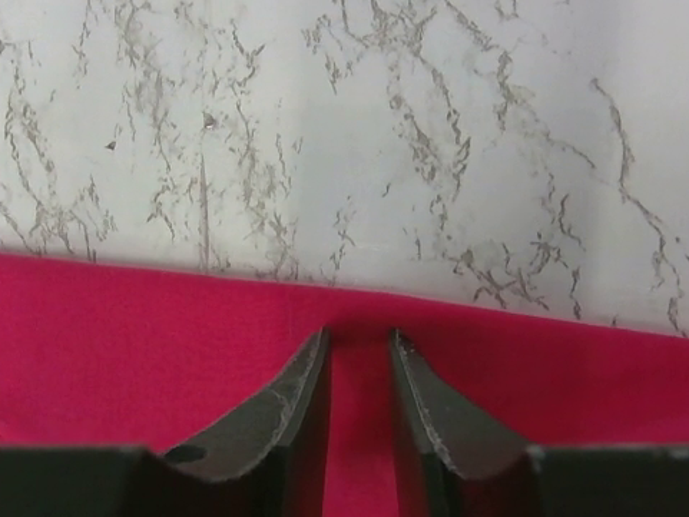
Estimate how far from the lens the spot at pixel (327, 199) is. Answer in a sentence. It's about 15.8 centimeters away.
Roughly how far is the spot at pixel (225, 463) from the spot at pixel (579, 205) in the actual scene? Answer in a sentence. It's about 10.5 centimeters.
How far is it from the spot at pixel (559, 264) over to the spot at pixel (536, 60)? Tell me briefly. Somewhere around 5.1 centimeters.
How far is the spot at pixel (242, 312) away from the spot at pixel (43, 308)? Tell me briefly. Somewhere around 7.5 centimeters.
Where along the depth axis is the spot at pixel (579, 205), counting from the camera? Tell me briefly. Around 13.6 centimeters.
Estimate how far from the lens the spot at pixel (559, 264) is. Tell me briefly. Depth: 13.8 centimeters.
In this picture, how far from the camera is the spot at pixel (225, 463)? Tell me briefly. Maybe 7.0 centimeters.
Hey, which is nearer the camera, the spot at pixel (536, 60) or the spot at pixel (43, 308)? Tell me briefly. the spot at pixel (536, 60)
